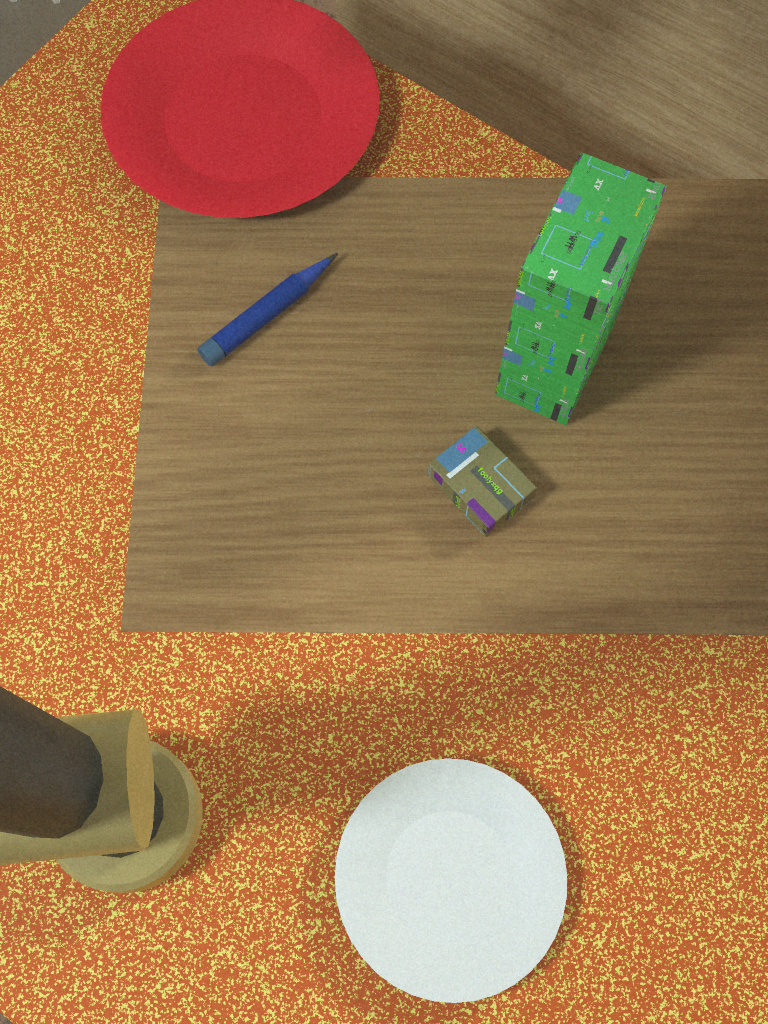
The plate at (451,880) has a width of 15 centimetres.
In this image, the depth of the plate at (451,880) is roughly 73 centimetres.
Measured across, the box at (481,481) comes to 7 centimetres.
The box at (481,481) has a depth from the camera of 81 centimetres.
